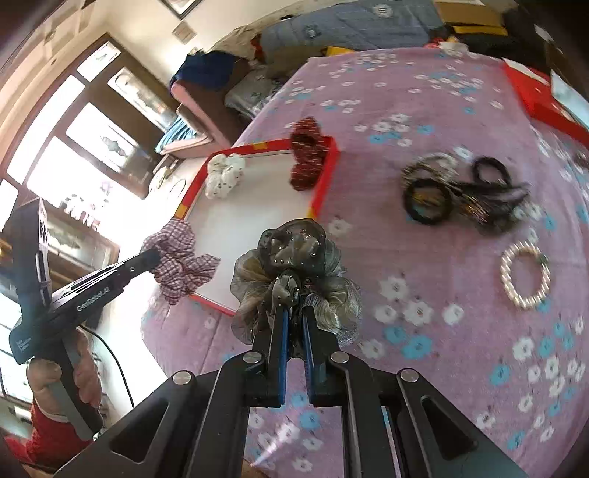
Input: For point (226,346) and point (340,127), whose distance to the camera is larger?
Output: point (340,127)
Input: How much further from the lens than point (447,284) is point (394,74)?
Output: 15.8 cm
Input: Compute the depth of point (184,139) in camera coordinates.
Output: 192.9 cm
Input: Now find how far point (347,79) is from point (226,346).
Output: 56.7 cm
Input: What is the distance between point (223,381) and point (394,74), measured point to point?
Output: 56.2 cm
